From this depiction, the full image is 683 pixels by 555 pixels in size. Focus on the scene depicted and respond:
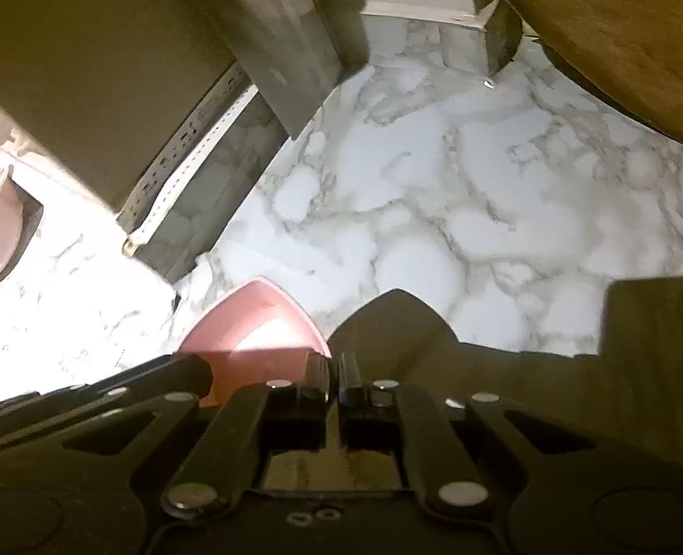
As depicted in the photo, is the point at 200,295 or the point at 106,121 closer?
the point at 106,121

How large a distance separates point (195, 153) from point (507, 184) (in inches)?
8.26

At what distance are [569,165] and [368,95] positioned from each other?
16.8 cm

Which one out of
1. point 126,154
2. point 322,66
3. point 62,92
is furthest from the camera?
point 322,66

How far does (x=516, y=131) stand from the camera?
0.292 meters

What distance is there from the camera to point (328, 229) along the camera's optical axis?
30.6cm

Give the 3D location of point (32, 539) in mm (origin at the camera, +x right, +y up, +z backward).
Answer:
(-38, -33, -41)

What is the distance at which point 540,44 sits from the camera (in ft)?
1.049

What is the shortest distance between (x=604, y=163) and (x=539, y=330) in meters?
0.124

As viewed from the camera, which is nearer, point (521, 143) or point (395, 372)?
point (395, 372)

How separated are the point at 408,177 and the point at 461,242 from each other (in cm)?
6.3

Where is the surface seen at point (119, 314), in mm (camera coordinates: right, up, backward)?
(-176, -31, -335)

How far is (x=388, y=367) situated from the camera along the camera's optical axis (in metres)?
0.254

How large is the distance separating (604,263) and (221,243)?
0.850ft

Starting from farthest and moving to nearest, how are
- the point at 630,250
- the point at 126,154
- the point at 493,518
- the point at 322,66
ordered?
the point at 322,66 → the point at 126,154 → the point at 630,250 → the point at 493,518

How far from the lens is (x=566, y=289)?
23.8 centimetres

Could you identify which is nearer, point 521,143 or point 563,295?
point 563,295

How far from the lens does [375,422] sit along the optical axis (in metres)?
0.099

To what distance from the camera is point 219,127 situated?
0.303 m

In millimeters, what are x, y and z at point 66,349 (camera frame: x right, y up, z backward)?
(-232, -64, -339)

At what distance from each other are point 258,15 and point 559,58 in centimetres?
23.5

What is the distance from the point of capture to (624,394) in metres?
0.204

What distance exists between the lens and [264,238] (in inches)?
12.59
